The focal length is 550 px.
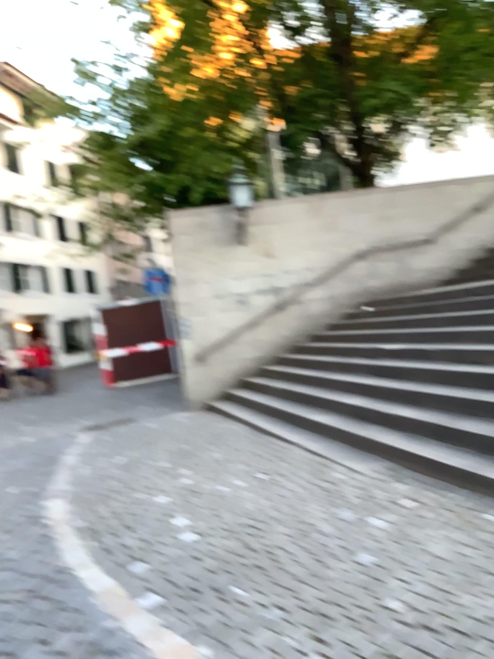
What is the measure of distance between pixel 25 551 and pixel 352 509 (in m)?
2.26

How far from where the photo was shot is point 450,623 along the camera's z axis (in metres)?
2.26

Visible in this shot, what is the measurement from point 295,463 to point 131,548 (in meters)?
1.59

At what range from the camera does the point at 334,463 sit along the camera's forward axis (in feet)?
15.0

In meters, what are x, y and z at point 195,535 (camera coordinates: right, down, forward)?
(-0.33, 1.41, 3.66)

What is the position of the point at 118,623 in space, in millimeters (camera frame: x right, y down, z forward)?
(-637, 1502, 2768)

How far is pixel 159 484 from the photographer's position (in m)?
4.78

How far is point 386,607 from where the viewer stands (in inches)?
96.3

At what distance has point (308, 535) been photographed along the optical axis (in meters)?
3.36

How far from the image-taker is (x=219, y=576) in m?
3.05

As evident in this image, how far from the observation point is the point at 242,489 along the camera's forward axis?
14.2 ft

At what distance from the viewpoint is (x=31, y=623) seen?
2.90 metres

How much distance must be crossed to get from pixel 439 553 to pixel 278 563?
2.84ft

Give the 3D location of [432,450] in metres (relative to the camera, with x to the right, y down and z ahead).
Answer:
(1.41, 0.97, 4.18)

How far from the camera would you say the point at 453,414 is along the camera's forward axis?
462 centimetres
